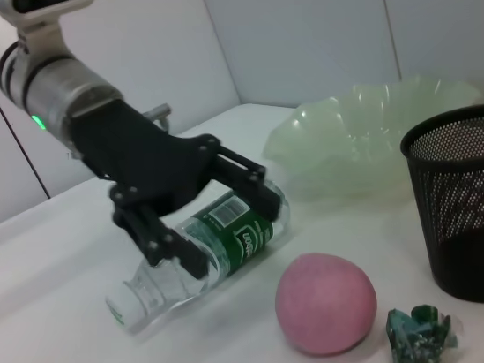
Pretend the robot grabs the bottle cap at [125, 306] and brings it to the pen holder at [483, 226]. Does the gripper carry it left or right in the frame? right
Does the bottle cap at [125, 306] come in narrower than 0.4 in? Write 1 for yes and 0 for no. 0
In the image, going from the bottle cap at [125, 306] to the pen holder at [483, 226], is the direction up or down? up
